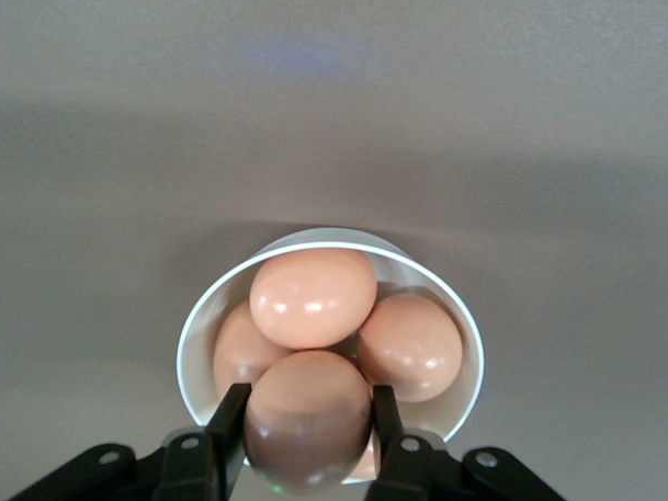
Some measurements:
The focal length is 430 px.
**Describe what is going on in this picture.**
A black two-fingered gripper reaches in from the bottom of the view, with a brown egg between its fingers. Behind it, a white bowl holds more brown eggs on a plain grey surface.

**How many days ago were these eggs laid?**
Can't tell from the photo.

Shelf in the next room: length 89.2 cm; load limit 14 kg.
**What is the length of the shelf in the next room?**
The shelf in the next room is 89.2 cm long.

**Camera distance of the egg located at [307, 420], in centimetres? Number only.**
12.8

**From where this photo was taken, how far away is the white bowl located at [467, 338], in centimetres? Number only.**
16.7

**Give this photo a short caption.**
Gripper with brown eggs and a white bowl

